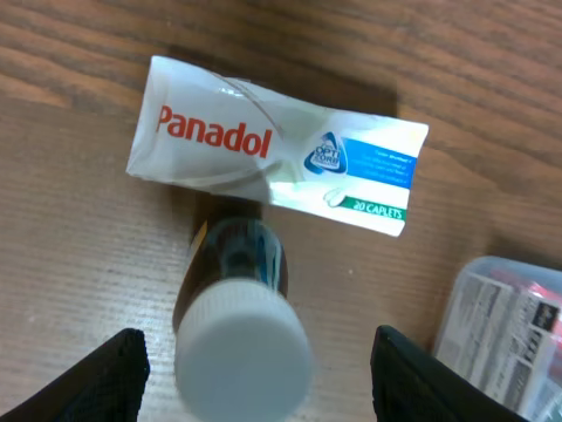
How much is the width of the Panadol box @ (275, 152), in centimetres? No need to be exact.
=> In reality, the Panadol box @ (275, 152) is 4 centimetres wide.
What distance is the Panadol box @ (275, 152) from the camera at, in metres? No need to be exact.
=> The estimated depth of the Panadol box @ (275, 152) from the camera is 0.15 metres.
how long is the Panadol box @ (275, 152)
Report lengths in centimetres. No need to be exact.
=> At full length, the Panadol box @ (275, 152) measures close to 12 centimetres.
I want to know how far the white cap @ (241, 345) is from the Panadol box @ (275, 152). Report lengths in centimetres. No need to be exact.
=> The 3D distance between the white cap @ (241, 345) and the Panadol box @ (275, 152) comes to 9 centimetres.
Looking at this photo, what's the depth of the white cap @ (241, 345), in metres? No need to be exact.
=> The white cap @ (241, 345) has a depth from the camera of 0.08 metres.
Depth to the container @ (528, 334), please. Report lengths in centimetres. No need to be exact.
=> From where the picture was taken, the container @ (528, 334) is about 15 centimetres away.
